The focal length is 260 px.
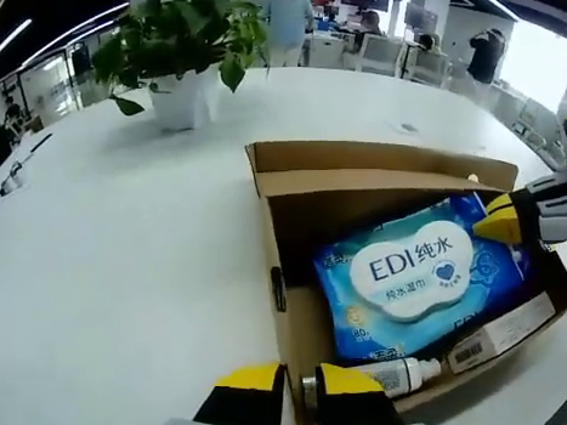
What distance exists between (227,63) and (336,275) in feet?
1.15

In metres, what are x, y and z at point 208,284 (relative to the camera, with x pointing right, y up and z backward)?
(-0.073, -0.068, -0.232)

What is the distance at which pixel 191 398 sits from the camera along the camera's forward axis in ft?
0.50

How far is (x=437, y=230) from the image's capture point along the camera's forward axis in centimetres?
18.8

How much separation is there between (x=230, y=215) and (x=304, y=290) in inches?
5.14

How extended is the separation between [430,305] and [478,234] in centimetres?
8.3

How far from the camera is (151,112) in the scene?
58.8 centimetres

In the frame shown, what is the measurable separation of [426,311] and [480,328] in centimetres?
5.2

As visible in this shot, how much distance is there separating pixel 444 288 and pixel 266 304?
0.15m

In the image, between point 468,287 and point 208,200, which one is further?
point 208,200

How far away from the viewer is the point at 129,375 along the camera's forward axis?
6.33 inches

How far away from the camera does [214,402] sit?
6.5 centimetres

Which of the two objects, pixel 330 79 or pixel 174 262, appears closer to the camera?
pixel 174 262

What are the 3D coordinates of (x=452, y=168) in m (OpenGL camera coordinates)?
(0.257, 0.077, -0.331)

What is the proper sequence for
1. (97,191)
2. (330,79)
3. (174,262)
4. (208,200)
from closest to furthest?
(174,262) → (208,200) → (97,191) → (330,79)

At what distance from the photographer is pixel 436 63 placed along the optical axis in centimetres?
232.0

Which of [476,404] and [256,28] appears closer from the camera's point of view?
[476,404]

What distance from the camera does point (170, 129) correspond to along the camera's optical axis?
1.580 ft

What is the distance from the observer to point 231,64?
14.00 inches

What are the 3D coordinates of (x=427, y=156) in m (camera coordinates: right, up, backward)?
(0.223, 0.095, -0.351)

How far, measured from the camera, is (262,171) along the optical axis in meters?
0.33

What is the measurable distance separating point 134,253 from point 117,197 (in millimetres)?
132

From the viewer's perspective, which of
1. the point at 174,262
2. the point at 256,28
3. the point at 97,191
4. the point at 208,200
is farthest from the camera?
the point at 256,28
